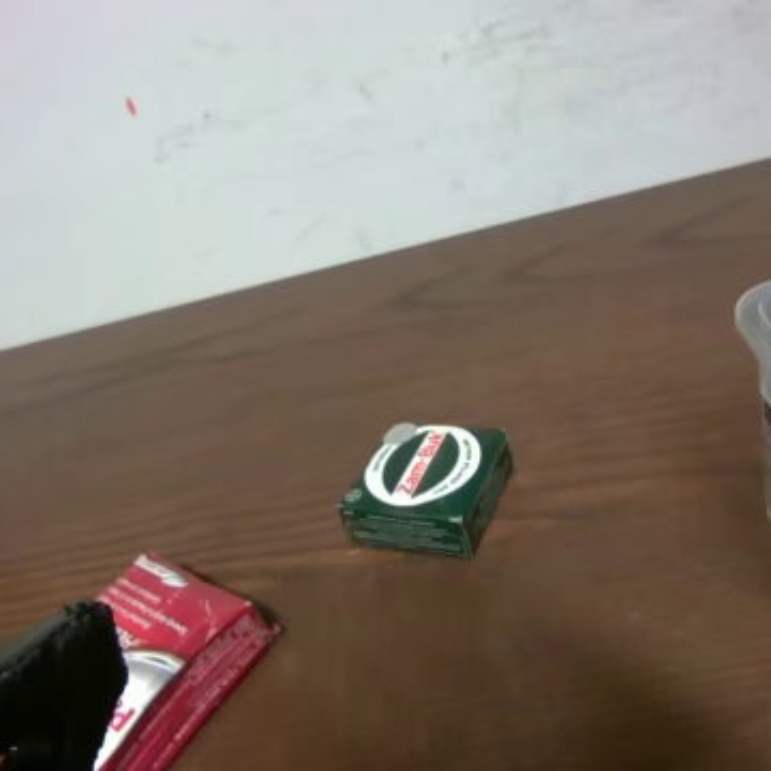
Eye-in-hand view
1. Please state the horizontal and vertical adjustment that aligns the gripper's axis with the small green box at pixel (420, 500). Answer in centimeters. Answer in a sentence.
Go 0.5 cm left and 11.0 cm down.
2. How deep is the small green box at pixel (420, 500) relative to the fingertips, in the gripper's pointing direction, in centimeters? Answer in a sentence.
That'd be 18.6 cm.
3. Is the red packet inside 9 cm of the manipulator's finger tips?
no
